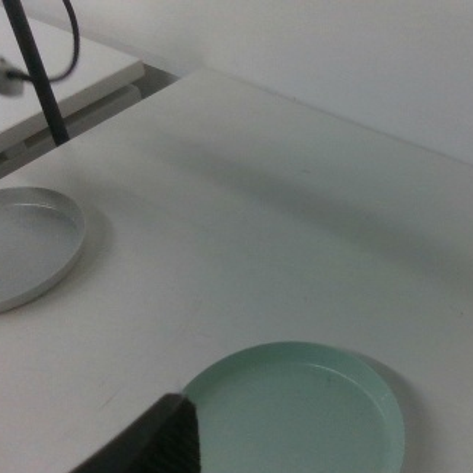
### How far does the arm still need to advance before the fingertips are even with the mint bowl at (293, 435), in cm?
32.2 cm.

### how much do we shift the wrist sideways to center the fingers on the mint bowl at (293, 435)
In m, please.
Left 0.033 m.

